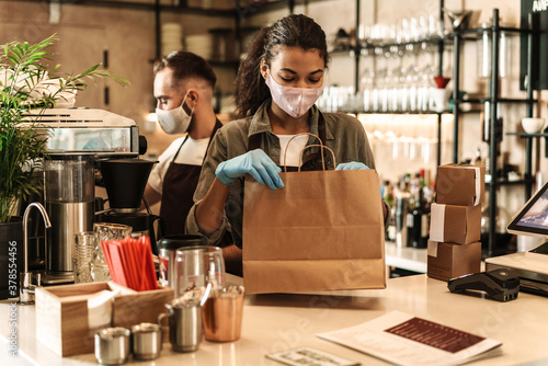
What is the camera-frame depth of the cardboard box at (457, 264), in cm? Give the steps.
Edge pixels: (427, 261), (481, 261)
True size parallel to the image plane ≈ 15.3 cm
Size in the image = 481 - 427 = 54 px
Focal length ≈ 660 px
Distance from the camera = focal length · true size / size in the image = 660 · 15.3 / 54 = 187.0 cm
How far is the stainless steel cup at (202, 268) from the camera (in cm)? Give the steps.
Edge pixels: (173, 271), (225, 271)
True size parallel to the image plane ≈ 10.7 cm
Size in the image = 225 - 173 = 52 px
Distance from the camera = focal length · true size / size in the image = 660 · 10.7 / 52 = 135.8 cm
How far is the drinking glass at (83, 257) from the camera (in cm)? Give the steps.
Edge pixels: (85, 231), (82, 282)
True size parallel to the image plane ≈ 13.0 cm
Size in the image = √((85 - 82)² + (282 - 231)²) = 51 px
Distance from the camera = focal length · true size / size in the image = 660 · 13.0 / 51 = 168.2 cm
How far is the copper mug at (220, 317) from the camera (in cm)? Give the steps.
Edge pixels: (222, 286), (222, 342)
True size parallel to the image plane ≈ 10.9 cm
Size in the image = 342 - 286 = 56 px
Distance from the camera = focal length · true size / size in the image = 660 · 10.9 / 56 = 128.5 cm
